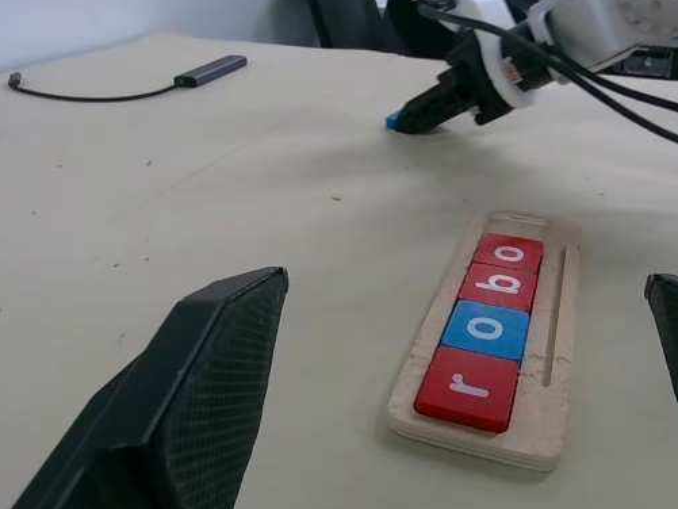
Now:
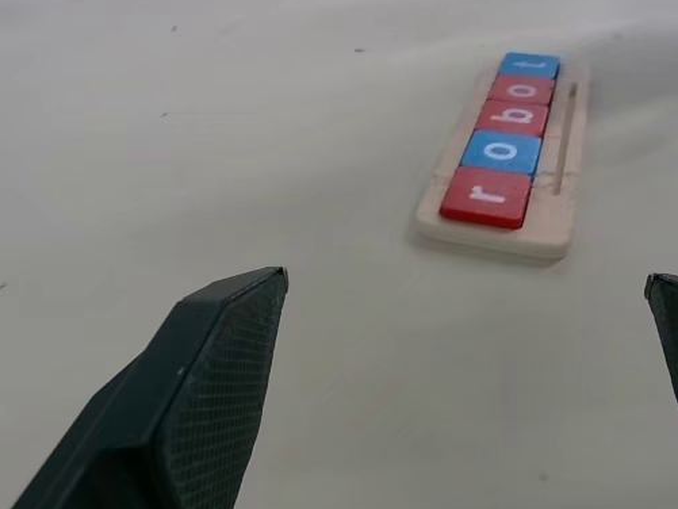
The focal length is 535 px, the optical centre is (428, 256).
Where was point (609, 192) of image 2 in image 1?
[604, 381]
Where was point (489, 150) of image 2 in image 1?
[472, 327]
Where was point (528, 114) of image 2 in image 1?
[515, 282]
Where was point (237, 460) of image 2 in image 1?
on the gripper
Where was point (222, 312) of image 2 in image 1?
on the gripper
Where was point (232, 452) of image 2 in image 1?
on the gripper
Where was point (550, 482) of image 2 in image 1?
out of view
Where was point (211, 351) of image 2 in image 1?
on the gripper
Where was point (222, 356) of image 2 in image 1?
on the gripper
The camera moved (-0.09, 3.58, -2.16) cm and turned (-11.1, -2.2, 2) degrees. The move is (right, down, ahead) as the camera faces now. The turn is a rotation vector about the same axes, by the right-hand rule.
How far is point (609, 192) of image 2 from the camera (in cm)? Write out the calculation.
Match in image 1: (604, 381)
Lens distortion: small
With the camera's turn undone = (604, 381) rotated by (11.1, 2.2, -2) degrees = (625, 270)
Parallax in y = 270 - 192 = 78 px
Pixels from centre = 270 - 256 = 14 px
Depth = (focal length × move down - pixels from centre × move ahead) / parallax = (535 × 3.58 - 14 × (-2.16)) / 78 = (1915.3 - (-30.24)) / 78 = 1945.54 / 78 = 24.9 cm
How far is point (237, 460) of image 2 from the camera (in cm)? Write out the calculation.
Match in image 1: it moves with the camera, so can't triangulate
Estimated depth ≈ 7.8 cm
